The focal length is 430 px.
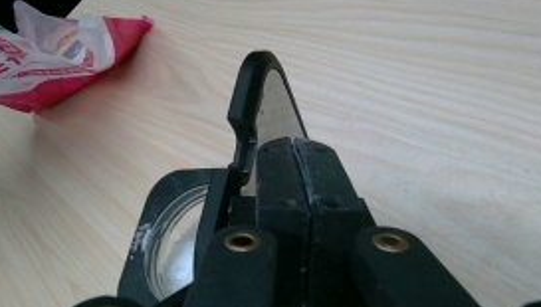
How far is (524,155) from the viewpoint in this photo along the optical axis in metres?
0.23

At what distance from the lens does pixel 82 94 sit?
43.0 centimetres

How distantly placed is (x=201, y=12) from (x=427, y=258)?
392mm

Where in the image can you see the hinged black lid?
(258, 102)

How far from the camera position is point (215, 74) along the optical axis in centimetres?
36.4

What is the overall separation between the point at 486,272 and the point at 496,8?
0.17m

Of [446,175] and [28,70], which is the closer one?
[446,175]

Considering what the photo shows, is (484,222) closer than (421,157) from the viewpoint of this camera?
Yes

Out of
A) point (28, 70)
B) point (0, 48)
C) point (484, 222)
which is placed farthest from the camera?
point (28, 70)

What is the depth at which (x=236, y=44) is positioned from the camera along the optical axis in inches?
14.63

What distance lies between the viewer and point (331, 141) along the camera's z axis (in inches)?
11.19

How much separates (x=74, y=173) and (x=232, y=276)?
351mm

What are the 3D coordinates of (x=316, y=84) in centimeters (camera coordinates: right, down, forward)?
(3.3, -5.1, 31.5)

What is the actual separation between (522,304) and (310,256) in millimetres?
169

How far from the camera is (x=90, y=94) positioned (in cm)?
42.5

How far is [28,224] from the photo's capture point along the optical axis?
363 mm

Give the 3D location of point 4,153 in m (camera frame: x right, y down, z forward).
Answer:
(-0.275, 0.000, 0.434)

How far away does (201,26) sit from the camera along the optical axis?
0.41m
